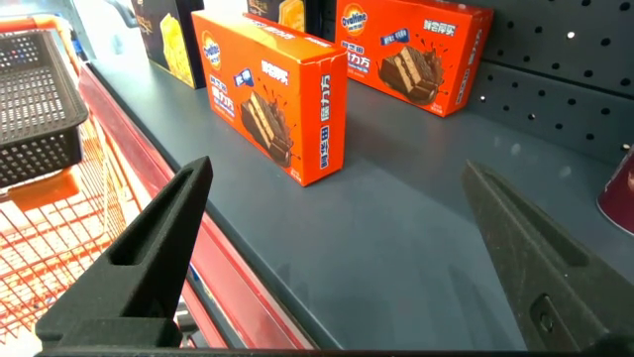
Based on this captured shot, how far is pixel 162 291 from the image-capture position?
81 millimetres

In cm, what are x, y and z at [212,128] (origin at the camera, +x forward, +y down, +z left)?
(32.0, -4.9, 10.2)

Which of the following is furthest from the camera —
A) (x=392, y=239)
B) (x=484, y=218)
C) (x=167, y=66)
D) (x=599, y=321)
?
(x=167, y=66)

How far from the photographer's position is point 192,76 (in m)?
0.384

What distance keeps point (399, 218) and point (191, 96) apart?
28.0cm

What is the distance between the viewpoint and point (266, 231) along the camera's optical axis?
21.7 cm

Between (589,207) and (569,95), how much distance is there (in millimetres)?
112

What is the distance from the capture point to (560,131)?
0.305 meters

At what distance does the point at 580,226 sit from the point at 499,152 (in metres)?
0.095

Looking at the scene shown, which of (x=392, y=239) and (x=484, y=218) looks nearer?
(x=484, y=218)

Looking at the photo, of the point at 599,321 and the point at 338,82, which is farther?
the point at 338,82

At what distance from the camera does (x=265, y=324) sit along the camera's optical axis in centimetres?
18.3

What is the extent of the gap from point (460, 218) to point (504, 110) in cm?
17.5

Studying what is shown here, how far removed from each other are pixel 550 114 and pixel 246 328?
326mm

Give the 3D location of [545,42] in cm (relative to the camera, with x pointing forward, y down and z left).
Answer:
(29.0, -12.3, -20.7)

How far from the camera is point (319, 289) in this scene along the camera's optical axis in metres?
0.184

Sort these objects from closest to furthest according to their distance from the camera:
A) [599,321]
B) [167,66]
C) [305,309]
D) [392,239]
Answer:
[599,321] → [305,309] → [392,239] → [167,66]

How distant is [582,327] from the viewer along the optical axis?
0.067m

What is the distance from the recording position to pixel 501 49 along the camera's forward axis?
31.9cm

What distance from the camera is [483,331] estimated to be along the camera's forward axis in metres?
0.166

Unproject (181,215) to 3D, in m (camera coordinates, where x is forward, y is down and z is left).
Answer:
(0.095, 0.011, 0.039)

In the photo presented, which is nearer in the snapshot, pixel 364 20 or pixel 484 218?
pixel 484 218

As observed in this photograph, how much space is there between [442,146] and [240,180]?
0.187 meters
